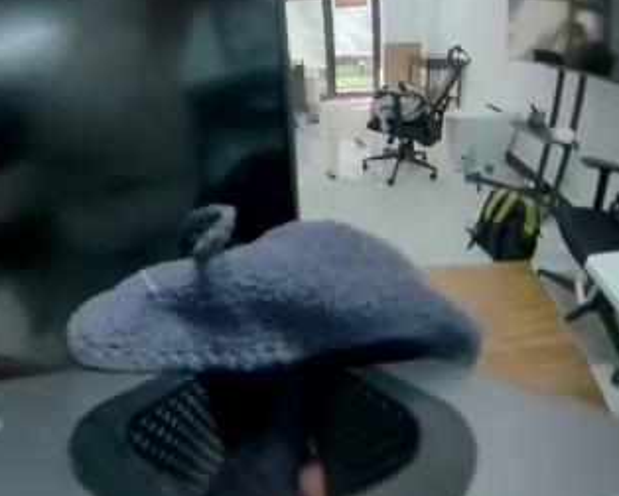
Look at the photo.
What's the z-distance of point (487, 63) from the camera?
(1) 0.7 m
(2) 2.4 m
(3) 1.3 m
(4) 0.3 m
2
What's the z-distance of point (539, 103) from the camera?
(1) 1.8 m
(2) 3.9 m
1
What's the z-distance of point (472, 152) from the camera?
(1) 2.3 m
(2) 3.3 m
1
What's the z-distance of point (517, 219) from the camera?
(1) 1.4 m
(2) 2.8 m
1
